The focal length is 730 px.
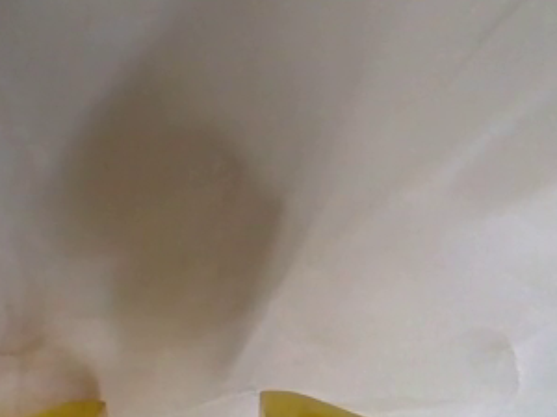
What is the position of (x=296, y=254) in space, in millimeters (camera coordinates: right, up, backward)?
(2, -6, -94)

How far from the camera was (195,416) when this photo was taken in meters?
0.107

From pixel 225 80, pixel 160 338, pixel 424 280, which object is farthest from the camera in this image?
pixel 424 280

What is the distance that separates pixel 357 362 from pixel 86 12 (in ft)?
0.253

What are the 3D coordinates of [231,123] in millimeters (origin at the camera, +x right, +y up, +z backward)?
(-5, 9, -76)

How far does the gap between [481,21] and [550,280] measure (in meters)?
0.062

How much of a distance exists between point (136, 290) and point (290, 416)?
0.023 metres

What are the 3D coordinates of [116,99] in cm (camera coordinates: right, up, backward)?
(-1.5, 1.0, -6.7)

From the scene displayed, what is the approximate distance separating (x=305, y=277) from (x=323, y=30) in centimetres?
3.7

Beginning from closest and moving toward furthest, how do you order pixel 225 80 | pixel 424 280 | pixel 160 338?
pixel 225 80 < pixel 160 338 < pixel 424 280

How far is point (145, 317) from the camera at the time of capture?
8.8cm

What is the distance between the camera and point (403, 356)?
0.125m

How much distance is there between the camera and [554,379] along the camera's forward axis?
16.0 centimetres

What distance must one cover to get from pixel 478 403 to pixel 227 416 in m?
0.060

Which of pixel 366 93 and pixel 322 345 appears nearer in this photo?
pixel 366 93

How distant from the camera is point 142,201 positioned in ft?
0.250

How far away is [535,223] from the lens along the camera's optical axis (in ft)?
0.383

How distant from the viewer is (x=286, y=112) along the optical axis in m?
0.078

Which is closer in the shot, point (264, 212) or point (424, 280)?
point (264, 212)

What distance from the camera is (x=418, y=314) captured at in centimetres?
11.8

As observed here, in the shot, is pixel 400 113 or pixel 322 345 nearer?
pixel 400 113

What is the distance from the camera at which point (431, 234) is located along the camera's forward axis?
0.106m

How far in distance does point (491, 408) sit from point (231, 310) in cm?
8.1
